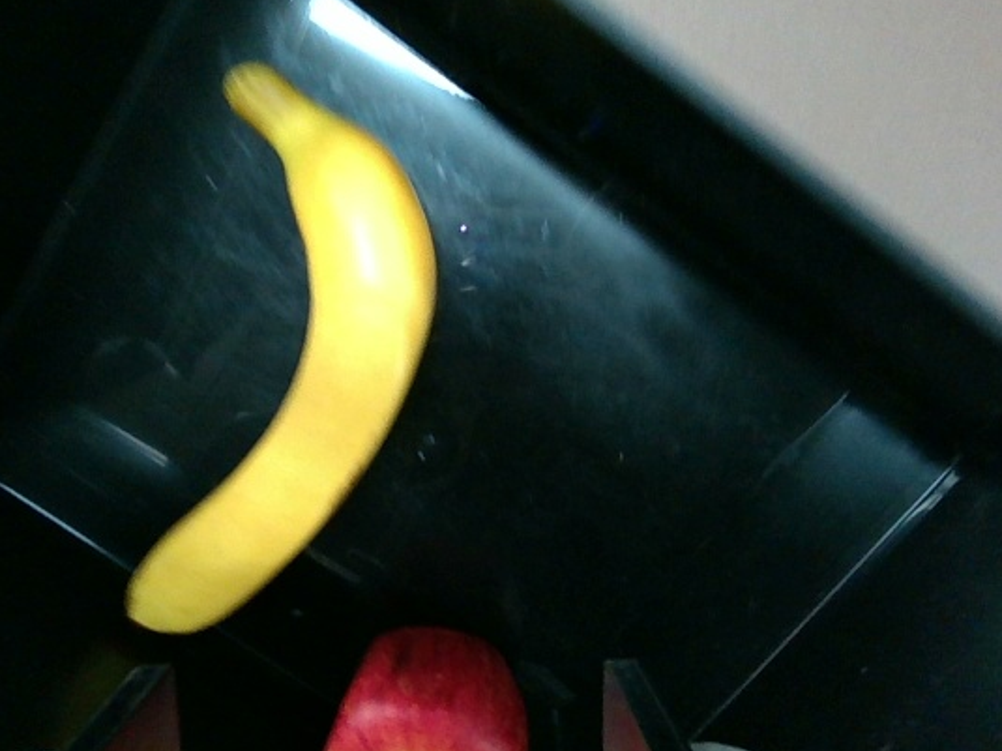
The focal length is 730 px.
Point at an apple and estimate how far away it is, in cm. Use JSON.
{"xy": [426, 744], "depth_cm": 21.3}
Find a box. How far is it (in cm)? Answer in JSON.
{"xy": [622, 418], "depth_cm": 24.7}
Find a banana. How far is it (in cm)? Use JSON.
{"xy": [313, 369], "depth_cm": 21.5}
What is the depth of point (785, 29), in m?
0.217
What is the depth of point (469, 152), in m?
0.230
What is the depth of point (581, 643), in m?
0.268
